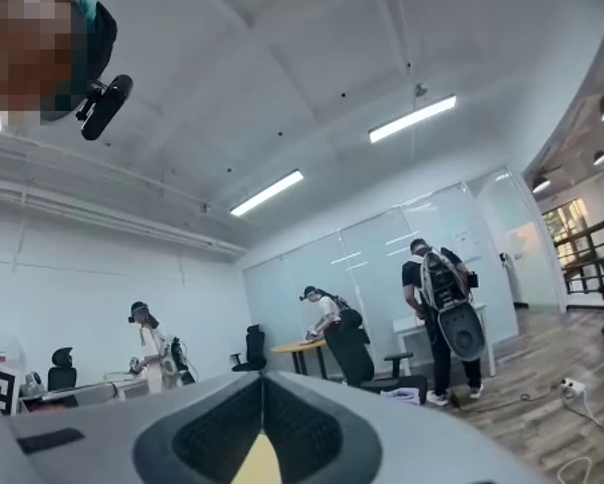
distance camera to the surface at (406, 345) (cm) = 247
the surface at (381, 207) distance to camera (cm) = 313
distant one of the surface at (450, 297), the surface at (365, 308) = surface at (365, 308)
camera proximity the surface at (398, 194) vs the surface at (262, 273) = surface at (398, 194)
the surface at (206, 322) camera depth (cm) = 290
